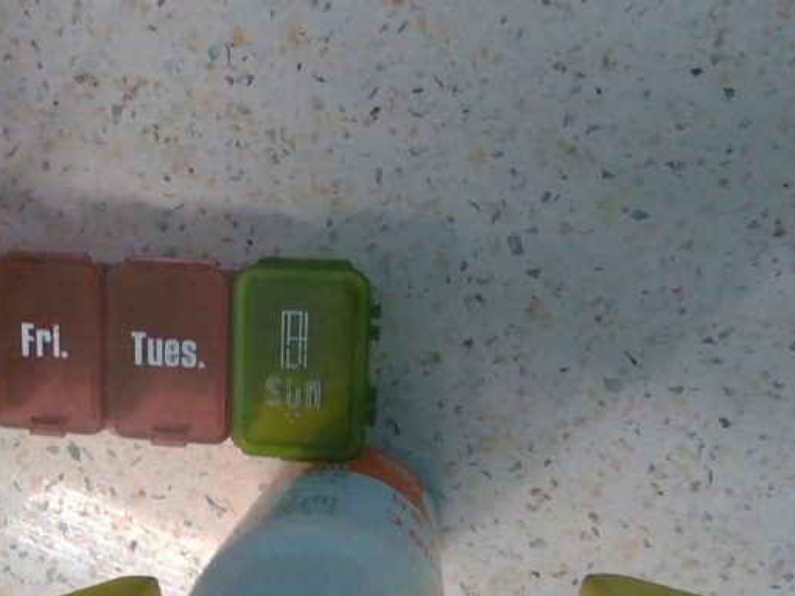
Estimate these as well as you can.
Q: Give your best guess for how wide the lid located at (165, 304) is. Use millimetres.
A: About 27 mm
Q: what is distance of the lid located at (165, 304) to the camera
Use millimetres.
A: About 128 mm
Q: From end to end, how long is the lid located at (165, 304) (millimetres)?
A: About 39 mm
